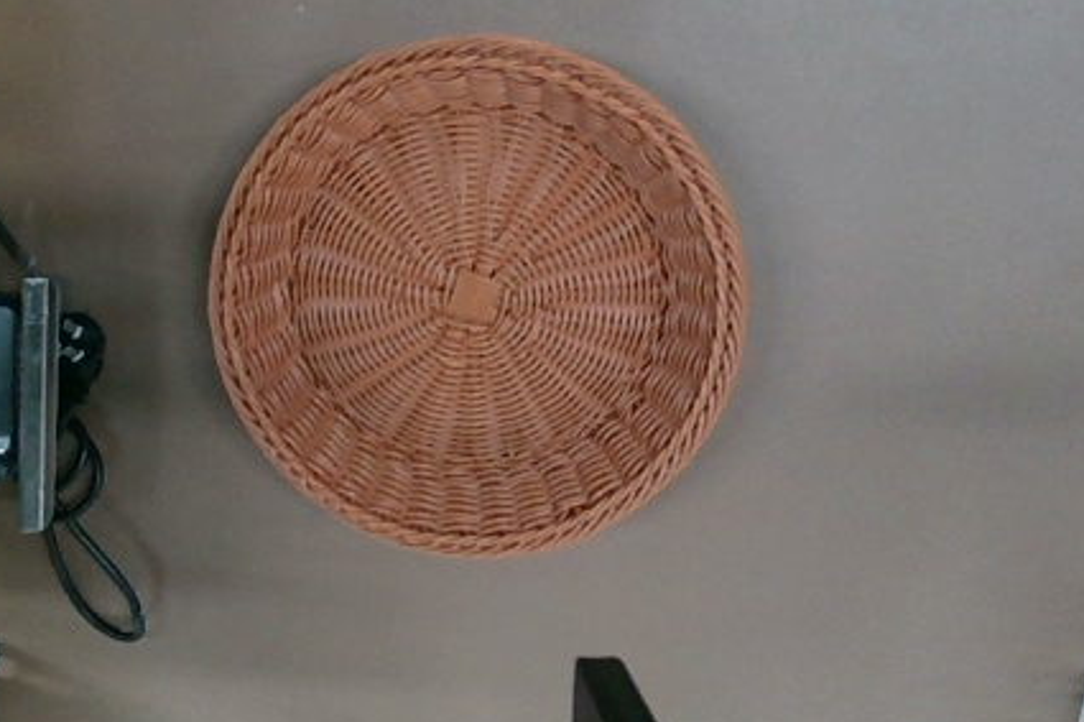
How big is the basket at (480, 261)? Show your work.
Real size ~ 29.3 cm
Opposite edges: (210, 295), (746, 295)
Size in pixels = 746 - 210 = 536 px
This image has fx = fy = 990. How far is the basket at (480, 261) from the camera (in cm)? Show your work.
Depth = focal length * real size / size in pixels = 990 * 29.3 / 536 = 54.1 cm
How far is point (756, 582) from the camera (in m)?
0.63
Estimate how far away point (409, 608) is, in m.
0.66
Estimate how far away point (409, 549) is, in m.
0.65
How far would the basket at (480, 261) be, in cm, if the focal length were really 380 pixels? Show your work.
Depth = focal length * real size / size in pixels = 380 * 29.3 / 536 = 20.8 cm
